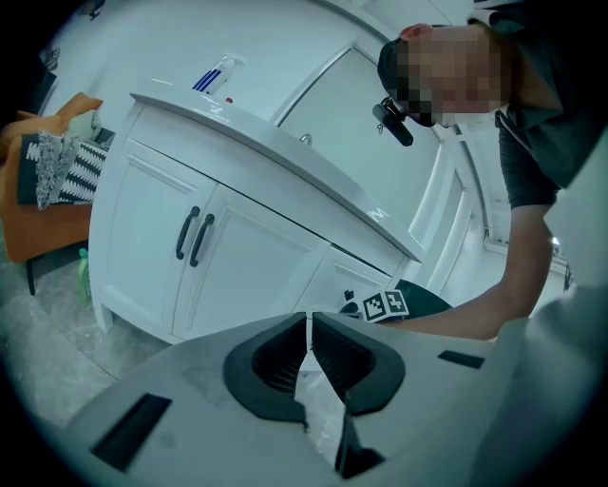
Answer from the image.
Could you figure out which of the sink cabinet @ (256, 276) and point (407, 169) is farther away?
That would be point (407, 169).

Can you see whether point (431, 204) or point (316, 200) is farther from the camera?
Point (431, 204), by depth.

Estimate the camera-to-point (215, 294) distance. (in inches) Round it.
Roughly 12 inches.

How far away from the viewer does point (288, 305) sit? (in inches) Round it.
About 14 inches.

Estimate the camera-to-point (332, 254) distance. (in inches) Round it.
Somewhere near 15 inches.

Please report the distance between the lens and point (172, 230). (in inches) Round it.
10 inches.

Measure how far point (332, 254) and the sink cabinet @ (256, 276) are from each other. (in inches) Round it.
~8 inches

